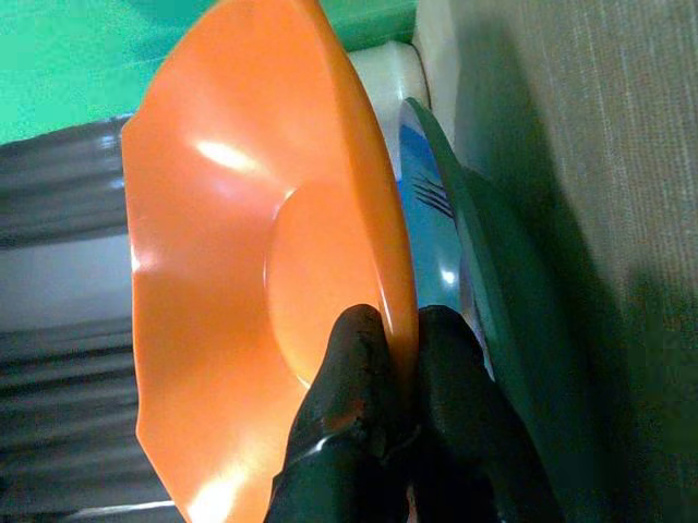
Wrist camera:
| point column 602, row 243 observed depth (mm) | 101 |
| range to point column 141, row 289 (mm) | 223 |
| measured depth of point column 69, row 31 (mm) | 288 |
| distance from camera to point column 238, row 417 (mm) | 202 |
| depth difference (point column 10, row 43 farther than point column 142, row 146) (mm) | 91 |
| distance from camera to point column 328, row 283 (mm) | 161 |
